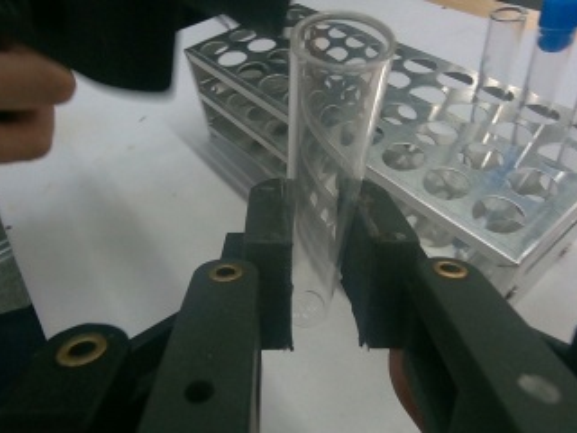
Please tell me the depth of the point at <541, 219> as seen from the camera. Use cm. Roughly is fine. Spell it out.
fourteen centimetres
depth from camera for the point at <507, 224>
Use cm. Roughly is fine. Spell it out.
fourteen centimetres
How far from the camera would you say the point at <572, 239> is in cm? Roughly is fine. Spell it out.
twenty centimetres
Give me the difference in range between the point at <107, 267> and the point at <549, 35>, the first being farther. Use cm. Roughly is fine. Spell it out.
eight centimetres
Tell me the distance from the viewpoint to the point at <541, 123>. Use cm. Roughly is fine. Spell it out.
eighteen centimetres
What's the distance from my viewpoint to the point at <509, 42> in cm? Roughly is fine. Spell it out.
eighteen centimetres
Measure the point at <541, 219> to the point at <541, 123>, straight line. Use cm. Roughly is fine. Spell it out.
six centimetres
